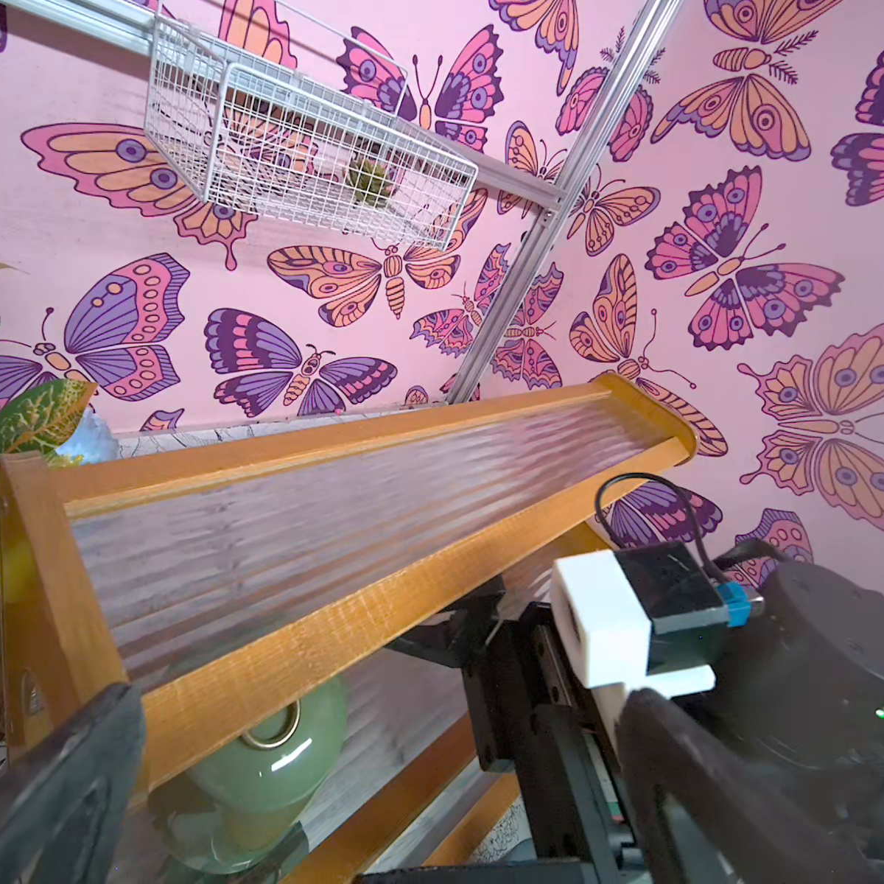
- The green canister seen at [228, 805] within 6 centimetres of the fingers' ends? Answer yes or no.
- No
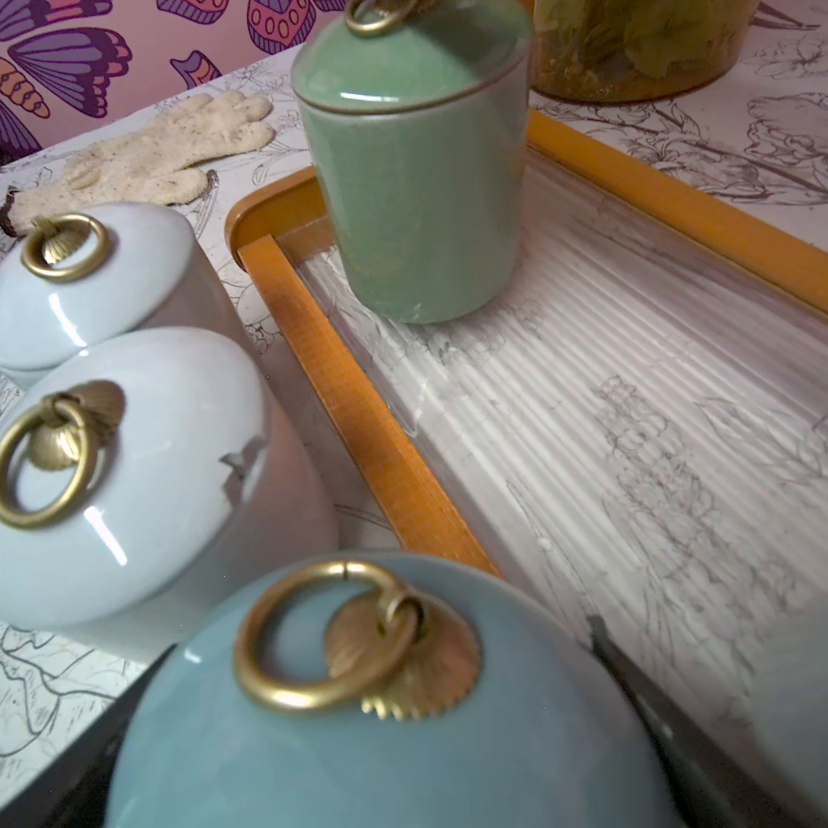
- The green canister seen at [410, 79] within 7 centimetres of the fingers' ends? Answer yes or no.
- No
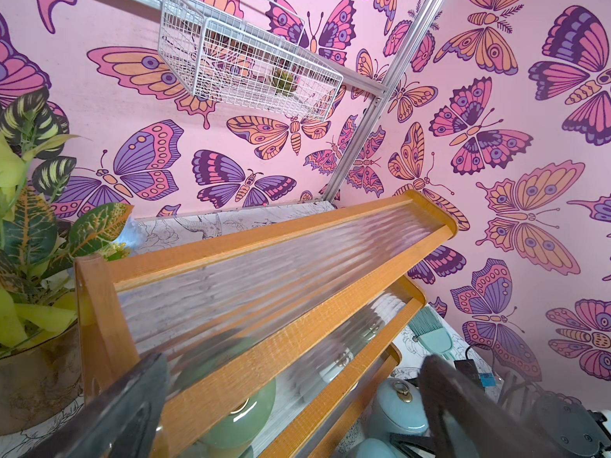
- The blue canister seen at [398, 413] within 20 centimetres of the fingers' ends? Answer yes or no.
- No
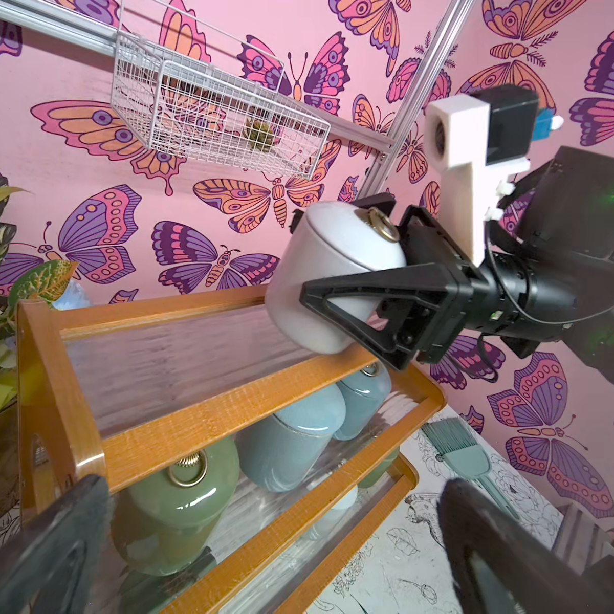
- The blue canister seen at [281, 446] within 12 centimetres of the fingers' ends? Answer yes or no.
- No
